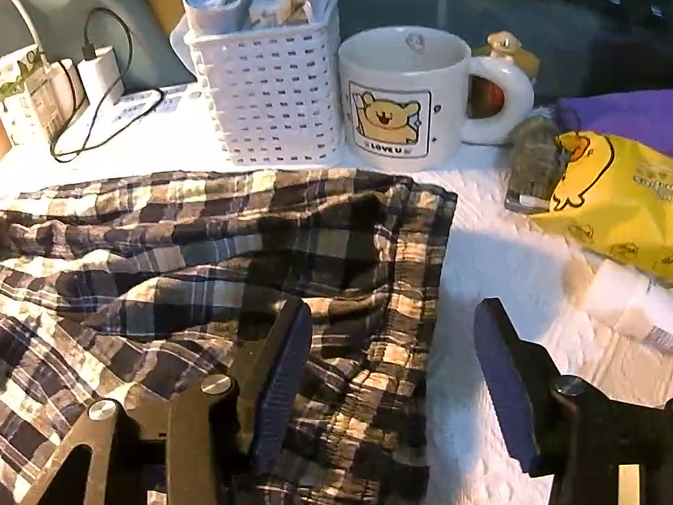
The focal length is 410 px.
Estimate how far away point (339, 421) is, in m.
0.147
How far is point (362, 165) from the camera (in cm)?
30.9
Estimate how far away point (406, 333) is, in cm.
18.1
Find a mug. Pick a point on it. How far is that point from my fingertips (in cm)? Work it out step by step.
Where the fingertips would meet: pixel (396, 312), depth ~ 12.9 cm
Mug: pixel (403, 78), depth ~ 25.1 cm
Forward = object depth - fingertip depth = 25.1 - 12.9 = 12.2 cm
Right of the fingertips ~ 0.6 cm
Down from the fingertips ~ -11.5 cm
Distance = sqrt(forward**2 + right**2 + down**2) = sqrt(12.2**2 + 0.6**2 + (-11.5)**2) = 16.8 cm
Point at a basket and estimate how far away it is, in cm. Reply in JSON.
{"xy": [268, 84], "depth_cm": 25.0}
